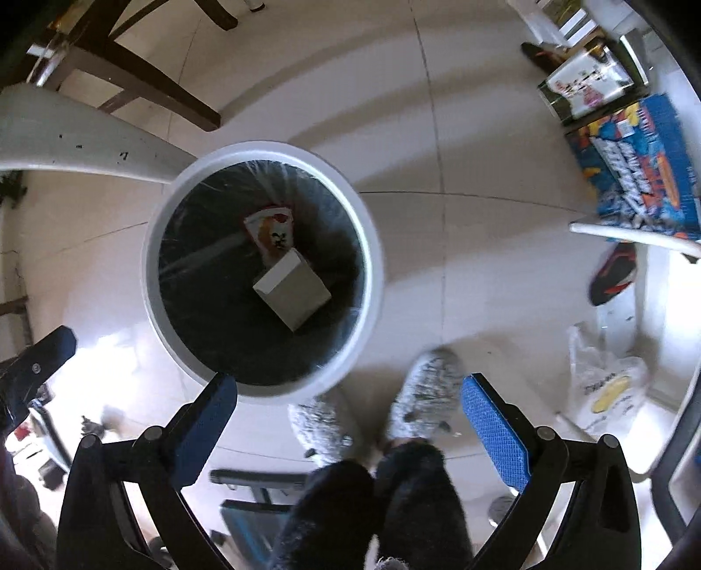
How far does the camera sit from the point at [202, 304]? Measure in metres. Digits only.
0.274
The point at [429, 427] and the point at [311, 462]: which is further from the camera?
point at [311, 462]
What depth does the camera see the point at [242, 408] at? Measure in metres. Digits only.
0.488
